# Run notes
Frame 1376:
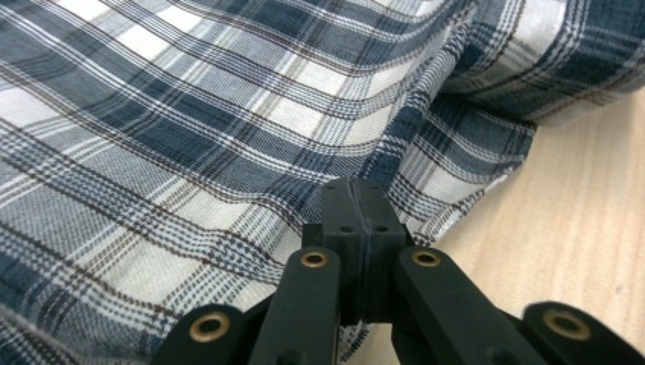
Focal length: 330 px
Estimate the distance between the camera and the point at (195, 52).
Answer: Close to 18.4 cm.
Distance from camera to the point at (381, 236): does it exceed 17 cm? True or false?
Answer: false
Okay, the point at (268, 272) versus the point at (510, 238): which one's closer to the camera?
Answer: The point at (268, 272) sits closer.
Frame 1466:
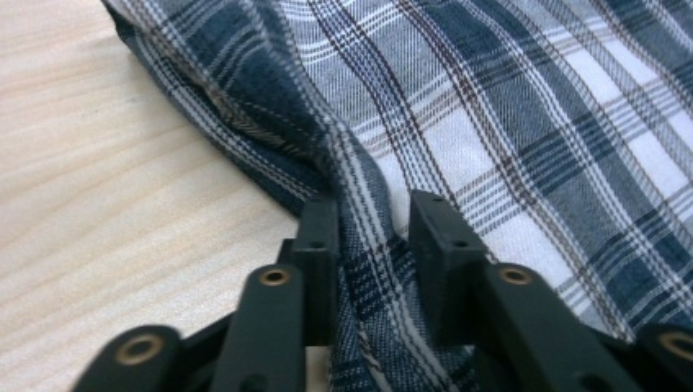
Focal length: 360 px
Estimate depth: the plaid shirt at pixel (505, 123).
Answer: I'd estimate 11.6 cm.
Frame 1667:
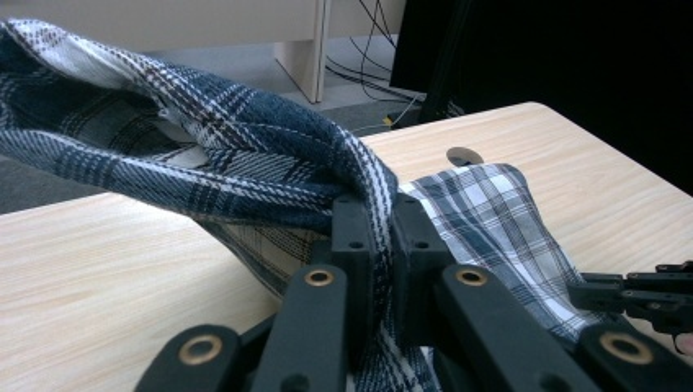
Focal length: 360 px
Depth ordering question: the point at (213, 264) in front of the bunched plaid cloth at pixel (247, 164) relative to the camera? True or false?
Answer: false
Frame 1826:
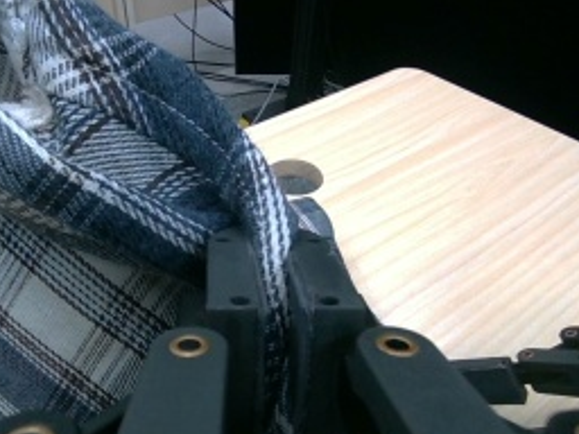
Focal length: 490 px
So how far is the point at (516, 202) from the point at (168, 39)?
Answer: Estimated: 201.1 cm.
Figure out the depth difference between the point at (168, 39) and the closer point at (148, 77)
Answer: Just about 203.0 cm.
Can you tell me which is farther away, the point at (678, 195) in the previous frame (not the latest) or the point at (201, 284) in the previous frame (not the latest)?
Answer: The point at (678, 195) in the previous frame (not the latest), by depth.
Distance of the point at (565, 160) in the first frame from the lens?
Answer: The depth is 18.5 cm.
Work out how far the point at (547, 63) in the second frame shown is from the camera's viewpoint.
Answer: Roughly 13.4 cm.
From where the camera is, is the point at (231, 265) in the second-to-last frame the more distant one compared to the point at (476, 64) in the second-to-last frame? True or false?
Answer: false
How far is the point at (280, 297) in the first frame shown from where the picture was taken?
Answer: About 6.2 cm.
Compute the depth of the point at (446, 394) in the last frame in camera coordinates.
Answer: Looks like 6.2 cm.
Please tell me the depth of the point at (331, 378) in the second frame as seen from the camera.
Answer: 7.9 cm from the camera.
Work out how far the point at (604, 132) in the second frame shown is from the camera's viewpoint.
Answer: It's 12.2 cm away.
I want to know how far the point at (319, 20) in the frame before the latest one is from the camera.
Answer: Somewhere near 153.8 cm.
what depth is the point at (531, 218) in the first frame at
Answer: Roughly 16.6 cm from the viewpoint.
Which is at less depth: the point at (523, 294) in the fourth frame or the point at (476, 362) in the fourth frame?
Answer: The point at (476, 362) in the fourth frame sits closer.
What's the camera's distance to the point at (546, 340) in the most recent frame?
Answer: About 32.3 cm from the camera.
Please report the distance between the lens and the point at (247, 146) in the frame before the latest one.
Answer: The camera is 11.5 cm from the point at (247, 146) in the frame before the latest one.
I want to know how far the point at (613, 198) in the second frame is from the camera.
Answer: Looks like 10.5 cm.
